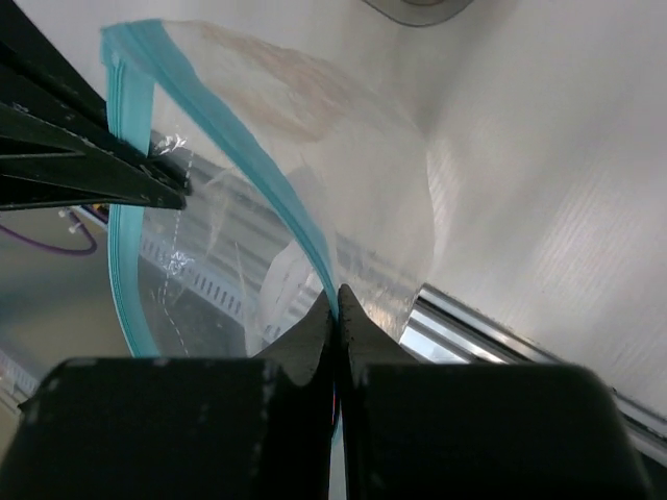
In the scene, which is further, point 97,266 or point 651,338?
point 97,266

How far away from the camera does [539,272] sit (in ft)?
1.117

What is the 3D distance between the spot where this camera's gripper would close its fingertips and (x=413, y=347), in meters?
0.281

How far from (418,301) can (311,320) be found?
0.990ft

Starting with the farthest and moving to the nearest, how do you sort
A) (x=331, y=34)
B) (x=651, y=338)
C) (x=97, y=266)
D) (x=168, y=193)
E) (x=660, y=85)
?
(x=97, y=266) > (x=331, y=34) > (x=651, y=338) > (x=660, y=85) > (x=168, y=193)

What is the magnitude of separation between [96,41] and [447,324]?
1.717 ft

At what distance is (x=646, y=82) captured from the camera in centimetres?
28.6

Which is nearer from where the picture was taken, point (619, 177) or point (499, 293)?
point (619, 177)

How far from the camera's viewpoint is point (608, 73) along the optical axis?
29.4cm

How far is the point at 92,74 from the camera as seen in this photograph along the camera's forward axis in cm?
51.6

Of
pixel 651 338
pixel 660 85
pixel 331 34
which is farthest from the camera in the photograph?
pixel 331 34

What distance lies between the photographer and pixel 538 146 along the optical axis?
12.73 inches

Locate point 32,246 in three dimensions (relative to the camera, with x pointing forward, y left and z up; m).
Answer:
(0.619, 0.450, -0.010)

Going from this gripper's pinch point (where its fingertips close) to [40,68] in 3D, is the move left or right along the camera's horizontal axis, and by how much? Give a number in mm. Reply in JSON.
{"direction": "left", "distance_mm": 89}

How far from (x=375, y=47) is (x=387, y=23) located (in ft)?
0.069

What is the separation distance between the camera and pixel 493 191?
0.345m

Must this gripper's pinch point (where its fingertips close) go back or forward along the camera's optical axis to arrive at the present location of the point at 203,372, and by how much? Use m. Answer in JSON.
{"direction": "back", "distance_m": 0.115}

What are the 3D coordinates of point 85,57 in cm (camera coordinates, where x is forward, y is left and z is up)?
(51.3, 30.4, 22.9)

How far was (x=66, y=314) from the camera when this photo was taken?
62.5 centimetres

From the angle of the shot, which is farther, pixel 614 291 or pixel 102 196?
pixel 614 291

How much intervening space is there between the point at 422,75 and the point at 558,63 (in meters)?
0.105

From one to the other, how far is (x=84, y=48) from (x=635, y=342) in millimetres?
667

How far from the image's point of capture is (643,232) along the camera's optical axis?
0.302m

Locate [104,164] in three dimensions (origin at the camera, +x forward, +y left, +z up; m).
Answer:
(0.143, 0.078, 0.027)

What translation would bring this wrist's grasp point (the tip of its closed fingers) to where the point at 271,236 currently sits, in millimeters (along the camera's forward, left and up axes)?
(126, 38, 20)

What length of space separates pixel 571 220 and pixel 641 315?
9.3 centimetres

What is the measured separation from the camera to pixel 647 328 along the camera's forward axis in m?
0.312
